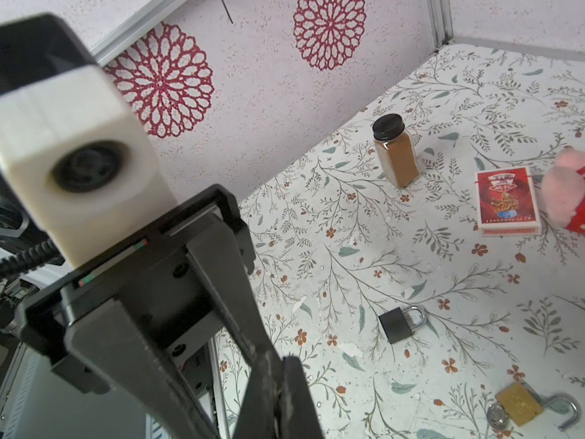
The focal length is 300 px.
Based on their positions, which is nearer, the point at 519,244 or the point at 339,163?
the point at 519,244

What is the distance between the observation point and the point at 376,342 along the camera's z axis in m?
0.37

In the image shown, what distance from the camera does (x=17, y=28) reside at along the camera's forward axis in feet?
0.23

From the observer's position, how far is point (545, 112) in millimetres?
448

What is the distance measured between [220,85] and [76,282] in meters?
0.57

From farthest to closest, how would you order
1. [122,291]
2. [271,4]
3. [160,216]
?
[271,4] → [160,216] → [122,291]

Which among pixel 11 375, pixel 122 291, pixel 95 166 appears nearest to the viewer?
pixel 95 166

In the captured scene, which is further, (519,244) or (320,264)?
(320,264)

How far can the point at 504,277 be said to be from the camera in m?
0.35

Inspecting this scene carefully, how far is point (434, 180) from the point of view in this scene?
1.541 feet

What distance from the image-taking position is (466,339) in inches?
13.06

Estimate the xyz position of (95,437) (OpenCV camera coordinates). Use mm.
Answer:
(-314, 323, 476)

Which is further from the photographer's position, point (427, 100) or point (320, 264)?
point (427, 100)

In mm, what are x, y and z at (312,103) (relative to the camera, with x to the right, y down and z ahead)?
(47, -262, 706)

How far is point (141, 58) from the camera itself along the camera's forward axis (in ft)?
1.74

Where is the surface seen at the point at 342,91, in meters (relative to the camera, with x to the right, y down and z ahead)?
(0.120, -0.292, 0.718)

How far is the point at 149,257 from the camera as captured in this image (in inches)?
4.81

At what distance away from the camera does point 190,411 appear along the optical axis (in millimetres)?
101

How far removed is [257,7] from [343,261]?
0.48 m

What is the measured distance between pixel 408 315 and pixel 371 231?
134 mm

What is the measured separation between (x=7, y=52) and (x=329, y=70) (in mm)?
694

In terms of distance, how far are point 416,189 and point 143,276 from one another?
0.44 m

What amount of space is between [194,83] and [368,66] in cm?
40.7
